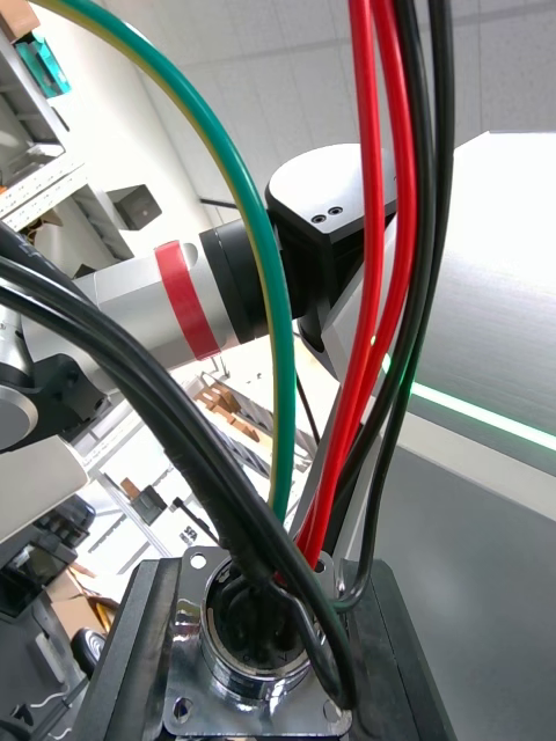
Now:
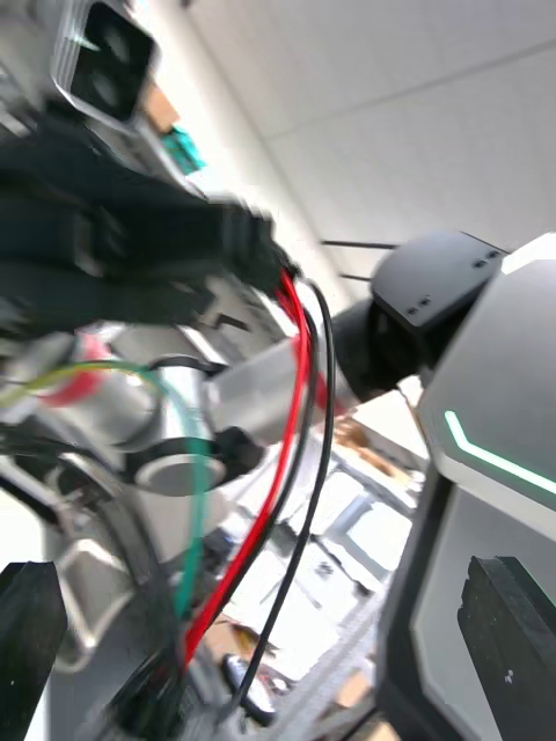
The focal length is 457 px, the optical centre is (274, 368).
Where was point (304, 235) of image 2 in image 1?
[181, 189]
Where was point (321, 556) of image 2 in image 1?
[186, 521]
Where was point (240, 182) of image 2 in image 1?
[112, 117]
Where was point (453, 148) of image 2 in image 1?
[337, 117]
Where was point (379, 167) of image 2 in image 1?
[263, 125]
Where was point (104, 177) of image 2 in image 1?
out of view
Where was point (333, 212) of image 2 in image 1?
[213, 167]
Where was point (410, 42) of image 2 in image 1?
out of view
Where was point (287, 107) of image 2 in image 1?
[169, 40]
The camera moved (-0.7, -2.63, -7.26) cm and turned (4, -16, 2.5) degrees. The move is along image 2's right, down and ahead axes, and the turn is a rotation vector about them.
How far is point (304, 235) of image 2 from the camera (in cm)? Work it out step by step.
Match in image 1: (181, 189)
Lens distortion: small
Without the rotation = (181, 189) rotated by (-4, 16, -2.5) degrees = (304, 229)
Shift in y = 229 - 235 = -6 px, too small to triangulate
Estimated depth: about 332.2 cm
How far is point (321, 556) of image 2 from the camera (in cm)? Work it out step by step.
Match in image 1: (186, 521)
Lens distortion: small
Without the rotation = (186, 521) rotated by (-4, 16, -2.5) degrees = (322, 556)
Shift in x = 322 - 321 = 1 px, too small to triangulate
Estimated depth: about 324.7 cm
